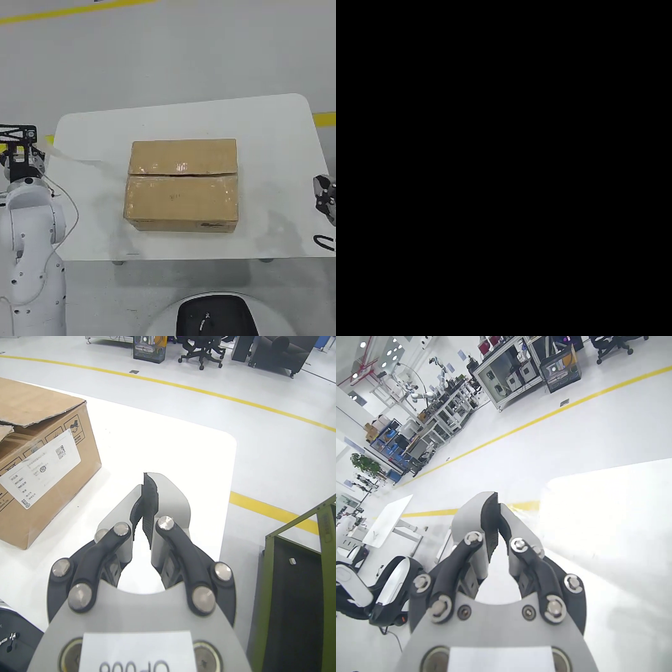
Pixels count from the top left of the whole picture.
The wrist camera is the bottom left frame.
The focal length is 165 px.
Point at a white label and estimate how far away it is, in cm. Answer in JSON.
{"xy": [39, 467], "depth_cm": 25.3}
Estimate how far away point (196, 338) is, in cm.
239.8
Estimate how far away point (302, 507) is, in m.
1.08
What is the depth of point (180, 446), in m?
0.46
